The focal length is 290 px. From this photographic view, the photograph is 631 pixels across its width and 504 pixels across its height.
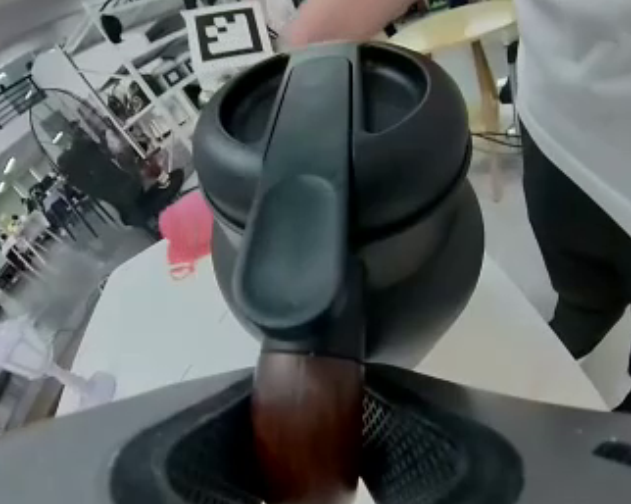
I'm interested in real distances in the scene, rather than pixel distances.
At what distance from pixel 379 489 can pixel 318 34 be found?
0.312 m

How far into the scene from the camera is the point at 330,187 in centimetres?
8.5

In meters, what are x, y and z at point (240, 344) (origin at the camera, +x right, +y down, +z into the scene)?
(-0.087, 0.108, 0.334)

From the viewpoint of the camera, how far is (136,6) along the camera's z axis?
1751 mm

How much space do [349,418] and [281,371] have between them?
0.024 metres

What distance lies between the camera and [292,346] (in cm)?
7.5

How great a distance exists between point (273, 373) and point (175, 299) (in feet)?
1.455

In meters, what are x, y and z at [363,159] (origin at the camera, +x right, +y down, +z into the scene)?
(0.015, -0.029, 0.089)

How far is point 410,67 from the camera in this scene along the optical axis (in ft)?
0.330

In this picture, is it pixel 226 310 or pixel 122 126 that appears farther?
pixel 122 126

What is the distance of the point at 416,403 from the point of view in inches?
2.96

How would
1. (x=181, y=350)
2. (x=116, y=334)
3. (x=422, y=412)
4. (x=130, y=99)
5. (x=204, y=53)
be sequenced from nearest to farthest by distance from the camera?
(x=422, y=412)
(x=204, y=53)
(x=181, y=350)
(x=116, y=334)
(x=130, y=99)

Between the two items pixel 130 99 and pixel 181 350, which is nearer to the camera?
pixel 181 350

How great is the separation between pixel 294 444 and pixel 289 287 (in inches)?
1.74

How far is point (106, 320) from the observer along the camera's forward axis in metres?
0.521

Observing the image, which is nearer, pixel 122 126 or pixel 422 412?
pixel 422 412

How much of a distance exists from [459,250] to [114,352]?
542 millimetres

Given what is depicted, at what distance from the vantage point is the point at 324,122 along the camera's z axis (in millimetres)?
94

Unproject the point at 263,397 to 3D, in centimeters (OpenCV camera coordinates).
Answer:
(-1.4, 4.0, 7.7)

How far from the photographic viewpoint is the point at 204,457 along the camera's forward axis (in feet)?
0.227

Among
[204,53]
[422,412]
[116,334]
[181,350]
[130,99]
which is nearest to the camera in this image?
[422,412]

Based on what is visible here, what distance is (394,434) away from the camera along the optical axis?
0.258ft

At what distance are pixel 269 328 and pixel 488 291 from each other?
0.759 feet
